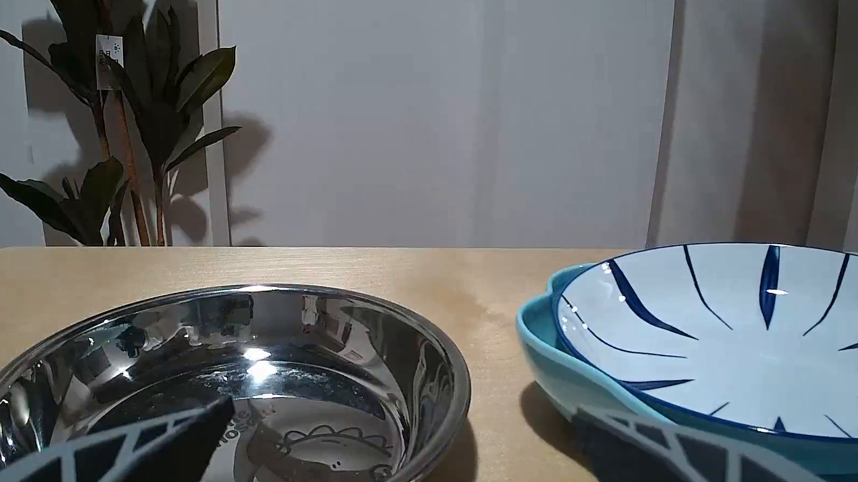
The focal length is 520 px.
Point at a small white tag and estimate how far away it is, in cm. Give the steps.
Location: (106, 45)
Endpoints: (109, 35), (109, 90)
Size in the image = 90 - 35 = 55 px
Real size ≈ 12.8 cm
Distance = focal length * real size / size in the image = 520 * 12.8 / 55 = 121.0 cm
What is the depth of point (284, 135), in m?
1.60
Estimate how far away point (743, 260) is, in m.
0.32
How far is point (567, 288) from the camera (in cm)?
28.3
